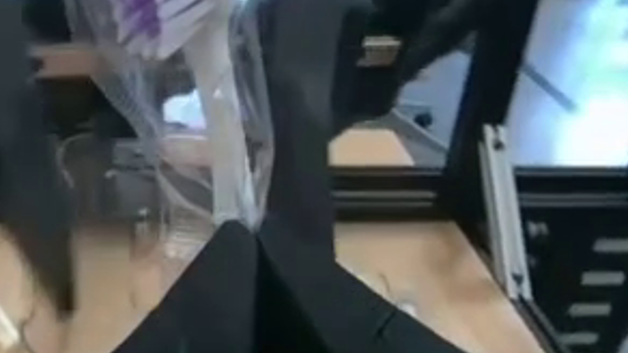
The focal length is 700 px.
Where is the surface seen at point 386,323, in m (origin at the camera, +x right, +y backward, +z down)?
(0.007, -0.074, 0.015)

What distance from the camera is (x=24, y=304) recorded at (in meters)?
0.527

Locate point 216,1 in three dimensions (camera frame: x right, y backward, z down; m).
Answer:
(-0.021, -0.144, -0.037)

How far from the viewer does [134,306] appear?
0.549 meters

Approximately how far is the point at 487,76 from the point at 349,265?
0.677 feet

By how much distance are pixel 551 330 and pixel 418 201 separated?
0.568 ft

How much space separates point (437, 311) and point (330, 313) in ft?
1.791

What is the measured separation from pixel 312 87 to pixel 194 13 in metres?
0.047

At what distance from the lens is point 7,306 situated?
20.49 inches

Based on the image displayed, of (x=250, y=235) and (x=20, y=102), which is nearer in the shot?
(x=250, y=235)

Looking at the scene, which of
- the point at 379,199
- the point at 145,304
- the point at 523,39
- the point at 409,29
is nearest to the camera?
the point at 409,29

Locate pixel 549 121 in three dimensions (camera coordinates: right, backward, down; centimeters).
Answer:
(91.2, -292.9, -22.4)

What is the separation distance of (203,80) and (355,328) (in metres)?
0.088

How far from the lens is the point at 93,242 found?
0.607 meters

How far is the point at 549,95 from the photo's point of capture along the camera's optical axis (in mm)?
3165

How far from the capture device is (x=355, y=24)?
197 mm

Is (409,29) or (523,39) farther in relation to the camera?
(523,39)

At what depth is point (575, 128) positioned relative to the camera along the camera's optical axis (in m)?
2.917

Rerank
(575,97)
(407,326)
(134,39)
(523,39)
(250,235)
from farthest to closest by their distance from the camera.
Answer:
1. (575,97)
2. (523,39)
3. (134,39)
4. (250,235)
5. (407,326)

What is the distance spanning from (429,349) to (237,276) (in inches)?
0.97

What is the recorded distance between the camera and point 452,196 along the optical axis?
0.709 m

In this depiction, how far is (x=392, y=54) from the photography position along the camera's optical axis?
0.228 m

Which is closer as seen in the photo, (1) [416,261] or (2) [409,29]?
(2) [409,29]
